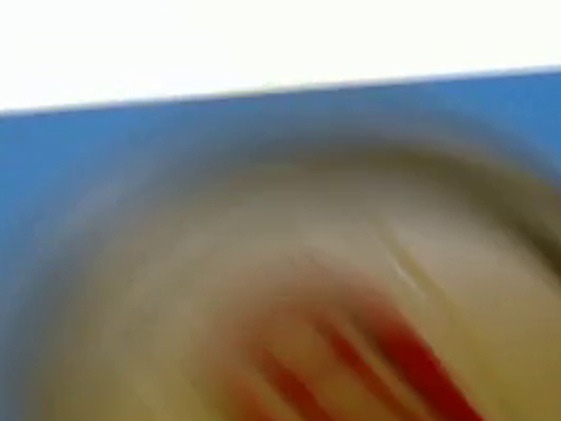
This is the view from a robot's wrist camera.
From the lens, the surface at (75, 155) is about 9.5 inches away.
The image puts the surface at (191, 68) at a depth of 10.3 inches.
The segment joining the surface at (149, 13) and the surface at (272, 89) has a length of 2.0 inches.
